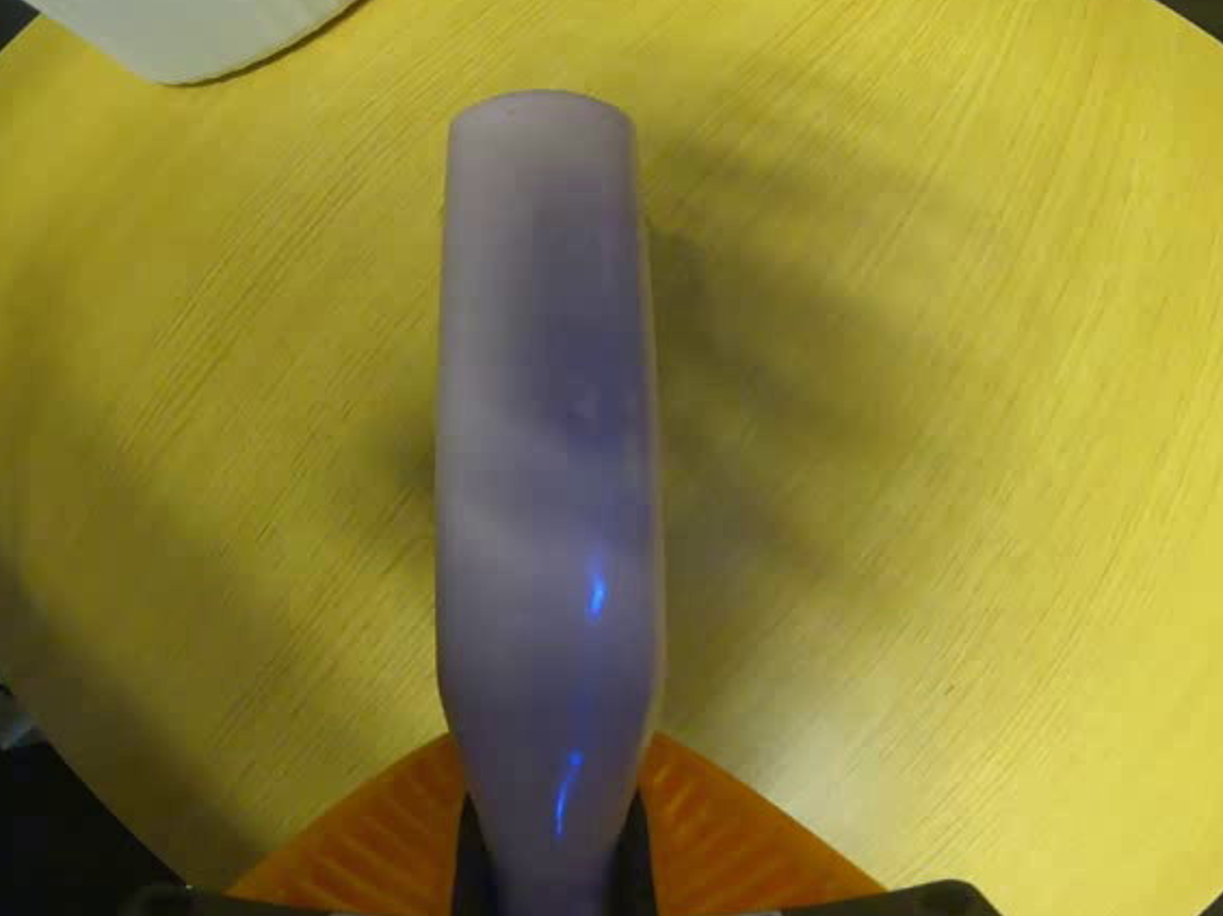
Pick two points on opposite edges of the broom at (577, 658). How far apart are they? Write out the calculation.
Physical size ≈ 3.2 cm
Opposite edges: (438, 658), (659, 658)
Size in the image = 659 - 438 = 221 px
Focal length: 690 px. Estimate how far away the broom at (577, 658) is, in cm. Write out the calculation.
Depth = focal length · physical size / size in the image = 690 · 3.2 / 221 = 10.0 cm
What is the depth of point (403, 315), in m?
0.167
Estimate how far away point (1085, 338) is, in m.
0.131
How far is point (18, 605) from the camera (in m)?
0.185
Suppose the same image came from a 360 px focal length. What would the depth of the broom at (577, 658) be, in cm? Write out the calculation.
Depth = focal length · physical size / size in the image = 360 · 3.2 / 221 = 5.2 cm
